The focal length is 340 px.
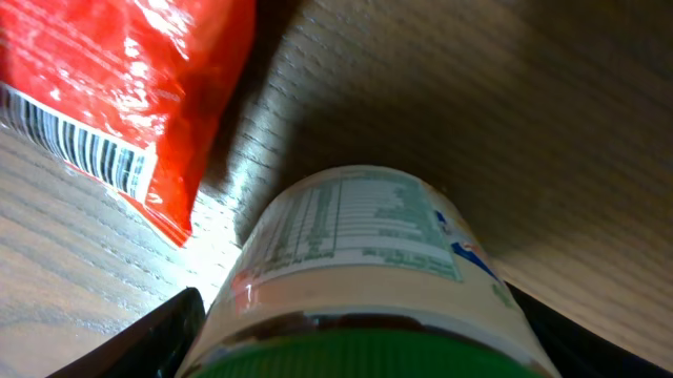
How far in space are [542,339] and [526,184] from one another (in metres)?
0.047

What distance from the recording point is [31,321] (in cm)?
13.0

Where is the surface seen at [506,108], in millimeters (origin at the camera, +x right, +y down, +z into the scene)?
(45, -21, 89)

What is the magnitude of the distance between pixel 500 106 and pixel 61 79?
0.097 m

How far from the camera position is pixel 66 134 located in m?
0.067

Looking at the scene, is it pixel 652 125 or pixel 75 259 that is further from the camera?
pixel 75 259

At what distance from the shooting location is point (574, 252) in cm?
10.5

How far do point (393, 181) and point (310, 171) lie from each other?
2.4 cm

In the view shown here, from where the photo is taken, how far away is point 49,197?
10.8 cm

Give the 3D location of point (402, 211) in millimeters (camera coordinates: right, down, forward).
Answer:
(16, 6, 79)

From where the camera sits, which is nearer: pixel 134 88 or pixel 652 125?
pixel 134 88

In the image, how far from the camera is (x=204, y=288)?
0.390 ft

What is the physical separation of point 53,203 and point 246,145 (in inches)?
2.70

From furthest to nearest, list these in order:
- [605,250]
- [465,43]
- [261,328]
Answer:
[605,250]
[465,43]
[261,328]

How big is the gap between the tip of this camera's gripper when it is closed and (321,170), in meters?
0.040

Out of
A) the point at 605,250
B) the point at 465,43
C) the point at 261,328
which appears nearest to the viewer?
the point at 261,328

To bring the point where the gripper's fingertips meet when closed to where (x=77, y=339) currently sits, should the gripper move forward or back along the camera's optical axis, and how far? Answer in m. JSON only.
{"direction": "forward", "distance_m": 0.038}

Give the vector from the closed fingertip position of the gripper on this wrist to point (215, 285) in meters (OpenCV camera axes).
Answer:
(-0.041, -0.001, 0.024)

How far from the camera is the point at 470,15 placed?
0.267 ft

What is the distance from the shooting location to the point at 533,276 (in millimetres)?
109

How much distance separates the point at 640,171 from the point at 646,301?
48 mm

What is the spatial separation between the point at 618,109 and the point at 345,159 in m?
0.072

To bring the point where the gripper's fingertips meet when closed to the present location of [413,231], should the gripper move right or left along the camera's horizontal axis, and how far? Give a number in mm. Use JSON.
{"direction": "right", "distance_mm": 17}

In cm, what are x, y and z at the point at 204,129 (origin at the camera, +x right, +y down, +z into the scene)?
(-2.9, -1.3, 7.6)

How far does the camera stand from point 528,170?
9.6 cm

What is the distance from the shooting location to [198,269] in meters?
0.116

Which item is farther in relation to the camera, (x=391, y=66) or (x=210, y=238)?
(x=210, y=238)
